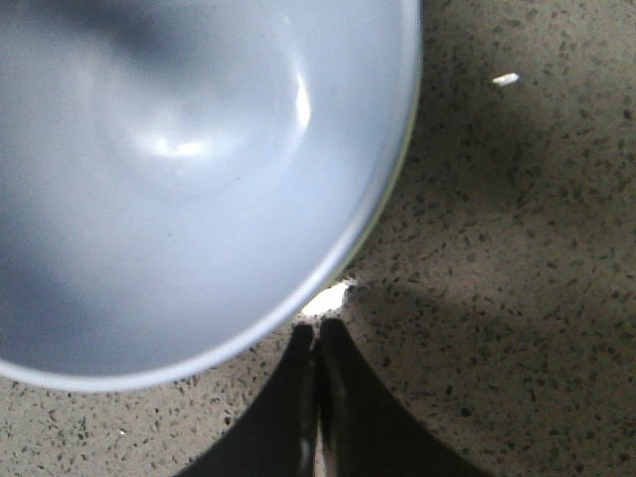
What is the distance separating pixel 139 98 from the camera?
0.526 ft

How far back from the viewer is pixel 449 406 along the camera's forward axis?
0.15 meters

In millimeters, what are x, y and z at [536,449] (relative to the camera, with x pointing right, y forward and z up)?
(64, 143, -64)

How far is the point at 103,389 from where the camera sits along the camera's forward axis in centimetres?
9.8

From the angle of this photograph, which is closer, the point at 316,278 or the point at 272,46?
the point at 316,278

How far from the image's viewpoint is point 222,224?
0.15 metres

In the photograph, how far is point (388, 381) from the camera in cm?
15.1

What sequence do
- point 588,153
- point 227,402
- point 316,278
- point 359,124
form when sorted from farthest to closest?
point 227,402
point 588,153
point 359,124
point 316,278

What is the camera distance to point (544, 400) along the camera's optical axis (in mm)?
142

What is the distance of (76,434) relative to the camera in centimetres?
17.3

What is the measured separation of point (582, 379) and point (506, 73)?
9.1 cm

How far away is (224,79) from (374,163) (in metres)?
0.09

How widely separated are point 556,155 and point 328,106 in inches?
2.67

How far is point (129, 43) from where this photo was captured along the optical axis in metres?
0.16

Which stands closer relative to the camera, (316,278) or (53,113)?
(316,278)

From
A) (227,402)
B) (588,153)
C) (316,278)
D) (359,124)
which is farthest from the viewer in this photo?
(227,402)

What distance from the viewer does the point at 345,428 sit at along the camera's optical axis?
0.07 m

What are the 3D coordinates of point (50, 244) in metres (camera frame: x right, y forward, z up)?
(-0.074, 0.139, -0.005)

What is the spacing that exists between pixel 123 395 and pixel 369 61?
0.14 meters

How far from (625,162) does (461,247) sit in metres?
0.05

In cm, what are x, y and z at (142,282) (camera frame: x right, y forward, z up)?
(-4.7, 13.4, -1.5)
